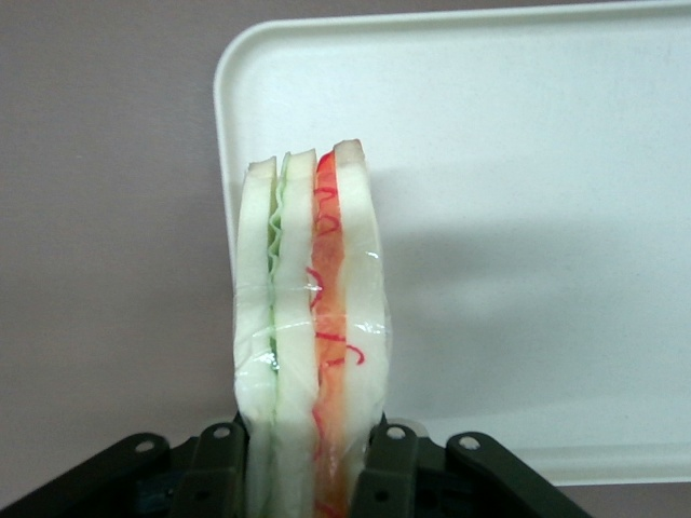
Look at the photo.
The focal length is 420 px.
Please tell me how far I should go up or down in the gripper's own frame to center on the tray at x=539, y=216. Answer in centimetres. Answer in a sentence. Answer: In the gripper frame, the vertical correction needed to align with the tray at x=539, y=216 is 6.7 cm up.
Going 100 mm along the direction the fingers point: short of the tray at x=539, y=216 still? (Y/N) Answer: N.
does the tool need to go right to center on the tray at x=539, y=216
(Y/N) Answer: Y.
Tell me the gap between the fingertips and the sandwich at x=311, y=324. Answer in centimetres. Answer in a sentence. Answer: The sandwich at x=311, y=324 sits 5.4 cm from the gripper's fingertips.
